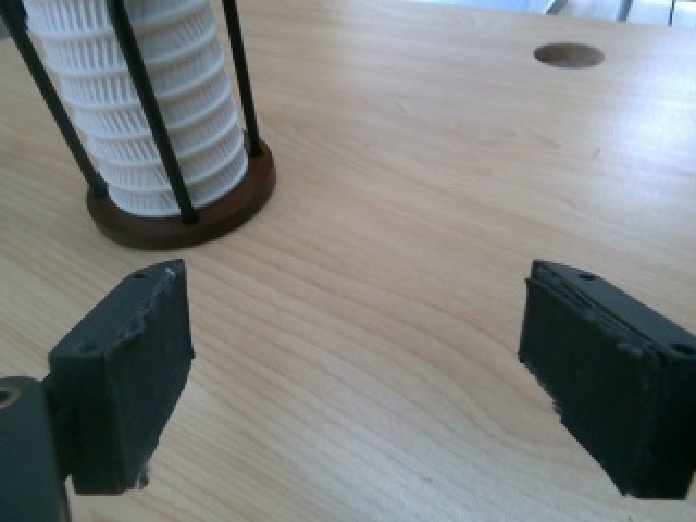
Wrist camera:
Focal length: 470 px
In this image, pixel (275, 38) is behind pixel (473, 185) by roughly 17.3 cm.
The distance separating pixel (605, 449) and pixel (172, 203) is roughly 20.4 cm.
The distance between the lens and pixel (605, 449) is 7.8 cm.
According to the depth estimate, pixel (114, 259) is 23.1 cm from the camera.
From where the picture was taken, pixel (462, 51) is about 38.6 cm away.
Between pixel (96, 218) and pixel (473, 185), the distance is 20.0 cm.
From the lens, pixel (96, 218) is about 23.7 cm away.
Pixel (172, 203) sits 22.6 cm from the camera.
